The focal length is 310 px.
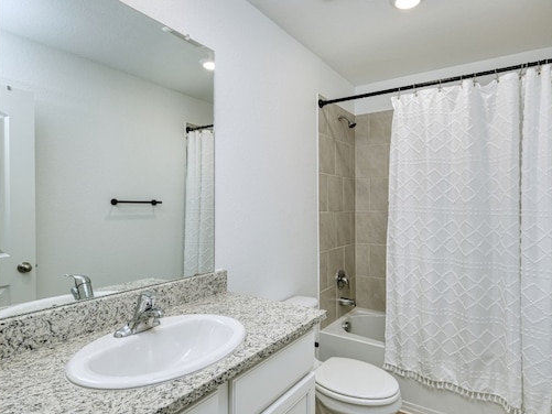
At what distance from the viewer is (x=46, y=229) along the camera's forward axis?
1026 millimetres

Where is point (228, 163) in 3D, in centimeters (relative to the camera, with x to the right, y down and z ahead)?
(-22, -21, 152)

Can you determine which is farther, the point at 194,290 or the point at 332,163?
the point at 332,163

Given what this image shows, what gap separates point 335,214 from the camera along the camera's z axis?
244 centimetres

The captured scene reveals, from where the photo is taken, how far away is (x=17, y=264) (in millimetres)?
971

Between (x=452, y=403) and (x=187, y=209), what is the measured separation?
6.22 ft

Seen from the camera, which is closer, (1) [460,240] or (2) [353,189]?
(1) [460,240]

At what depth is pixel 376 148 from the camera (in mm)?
2663

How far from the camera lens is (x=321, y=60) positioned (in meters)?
2.24

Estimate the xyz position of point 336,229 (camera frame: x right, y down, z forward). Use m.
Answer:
(0.50, 0.18, 2.46)

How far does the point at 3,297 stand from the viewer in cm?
92

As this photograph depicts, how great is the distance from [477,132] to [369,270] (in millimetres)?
1440

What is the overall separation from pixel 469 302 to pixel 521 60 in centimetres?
173

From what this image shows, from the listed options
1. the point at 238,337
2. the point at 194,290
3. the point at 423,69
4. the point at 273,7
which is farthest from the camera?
the point at 423,69

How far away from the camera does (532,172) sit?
4.95 ft

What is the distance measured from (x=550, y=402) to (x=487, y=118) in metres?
1.52

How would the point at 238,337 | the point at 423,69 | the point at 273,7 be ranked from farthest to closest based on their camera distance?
1. the point at 423,69
2. the point at 273,7
3. the point at 238,337

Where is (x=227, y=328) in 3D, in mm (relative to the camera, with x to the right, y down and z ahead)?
(-156, 403, 1057)

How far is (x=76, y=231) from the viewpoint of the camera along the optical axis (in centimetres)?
109

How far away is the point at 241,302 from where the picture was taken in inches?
52.2

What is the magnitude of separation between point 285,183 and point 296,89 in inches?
25.0

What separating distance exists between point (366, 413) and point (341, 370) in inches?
10.6

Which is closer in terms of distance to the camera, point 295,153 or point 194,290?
point 194,290
